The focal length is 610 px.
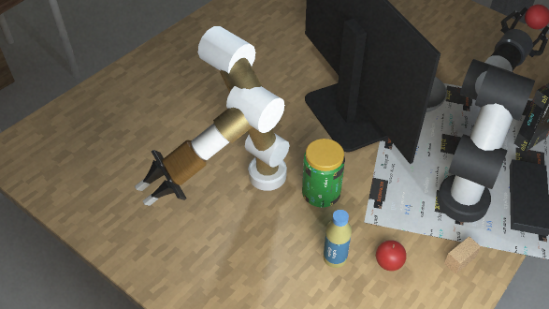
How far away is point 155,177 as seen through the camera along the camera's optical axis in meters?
1.063

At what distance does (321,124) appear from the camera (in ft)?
4.934

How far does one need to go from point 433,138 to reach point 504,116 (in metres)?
0.295

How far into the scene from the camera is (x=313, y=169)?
125.3 centimetres

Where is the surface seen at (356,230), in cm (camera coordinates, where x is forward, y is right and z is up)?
(130.1, 17.7, -16.4)

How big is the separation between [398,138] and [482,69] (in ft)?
0.814

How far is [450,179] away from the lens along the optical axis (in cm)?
134.5

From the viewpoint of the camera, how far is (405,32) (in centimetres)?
115.9

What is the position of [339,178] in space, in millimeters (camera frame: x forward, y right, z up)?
(1278, 136, -50)

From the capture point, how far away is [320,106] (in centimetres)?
153.4

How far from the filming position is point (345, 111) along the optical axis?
4.850 ft

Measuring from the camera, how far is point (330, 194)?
4.276 feet

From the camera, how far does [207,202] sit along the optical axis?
4.440ft

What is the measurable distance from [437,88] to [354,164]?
1.086 feet

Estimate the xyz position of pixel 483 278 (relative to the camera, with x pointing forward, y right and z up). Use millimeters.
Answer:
(1221, 429, -255)
